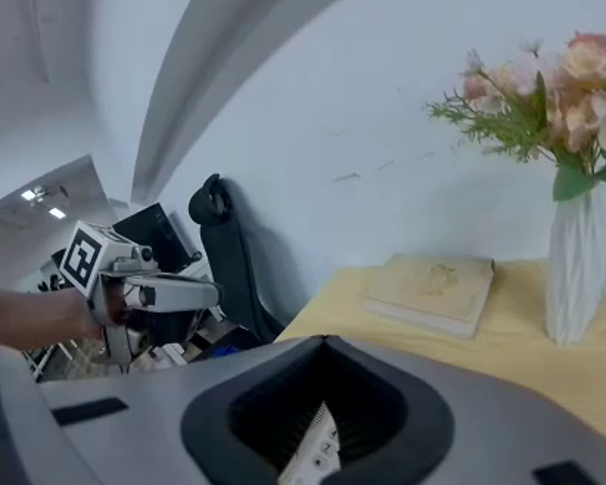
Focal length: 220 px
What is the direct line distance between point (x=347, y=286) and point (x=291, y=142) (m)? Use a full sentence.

As the crow flies, point (x=347, y=286) to point (x=291, y=142) is 0.406 meters.

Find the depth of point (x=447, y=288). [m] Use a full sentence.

In this image, the depth of point (x=447, y=288) is roughly 0.323 meters.

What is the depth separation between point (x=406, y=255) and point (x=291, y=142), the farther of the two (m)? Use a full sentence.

Relative to the camera, point (x=291, y=142) is deeper than point (x=406, y=255) by 0.074 meters.

